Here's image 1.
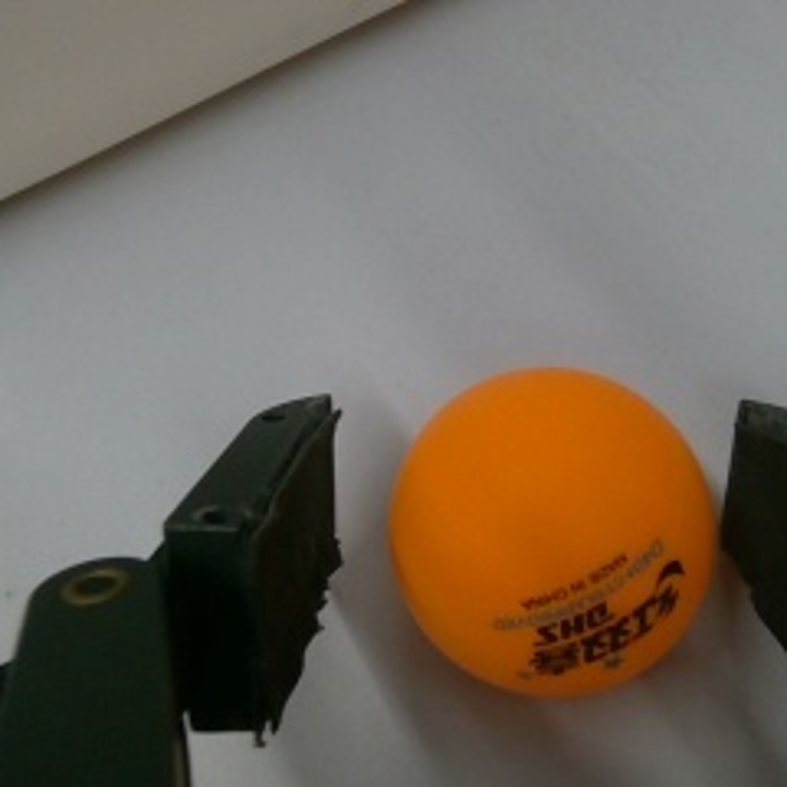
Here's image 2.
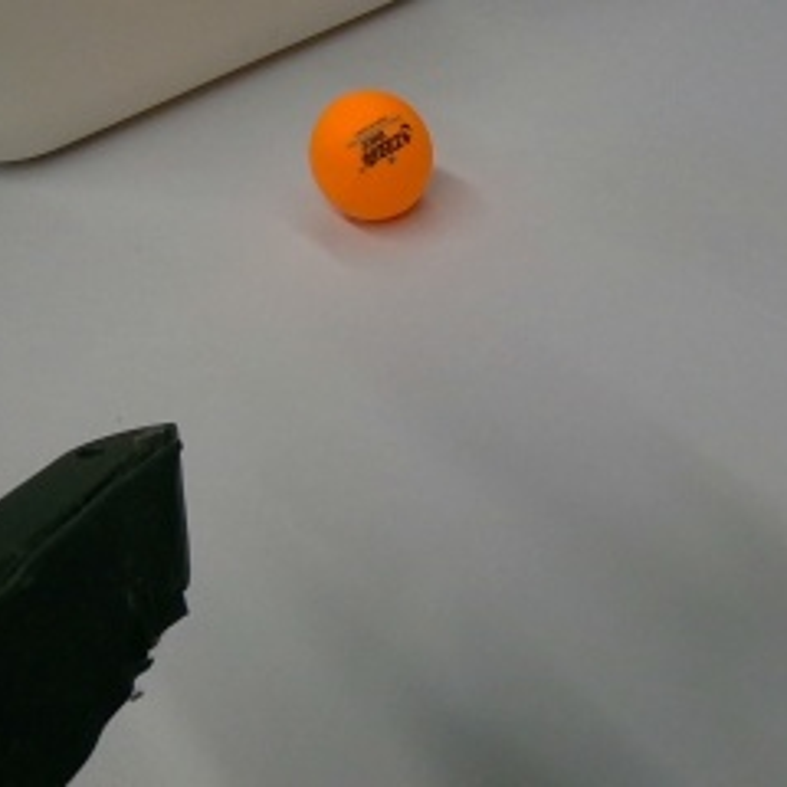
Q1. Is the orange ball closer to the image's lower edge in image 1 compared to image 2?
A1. yes

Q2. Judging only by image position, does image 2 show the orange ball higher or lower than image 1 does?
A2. higher

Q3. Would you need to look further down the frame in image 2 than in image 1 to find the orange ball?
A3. no

